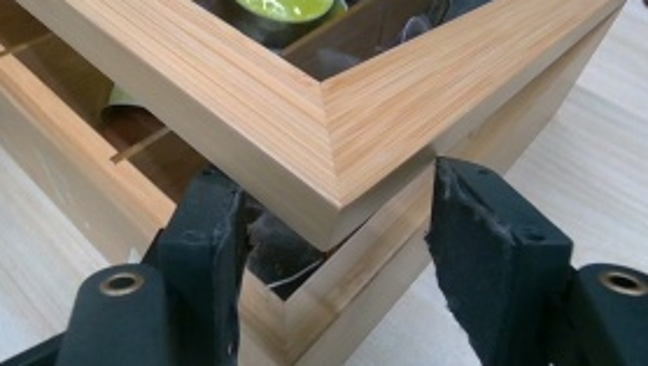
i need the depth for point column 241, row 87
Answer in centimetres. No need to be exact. 9
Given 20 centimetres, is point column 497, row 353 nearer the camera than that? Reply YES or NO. YES.
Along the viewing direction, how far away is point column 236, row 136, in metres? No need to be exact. 0.09
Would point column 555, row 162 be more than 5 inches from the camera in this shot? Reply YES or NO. YES.
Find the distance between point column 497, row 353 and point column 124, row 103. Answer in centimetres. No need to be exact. 16
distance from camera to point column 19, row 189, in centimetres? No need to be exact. 23
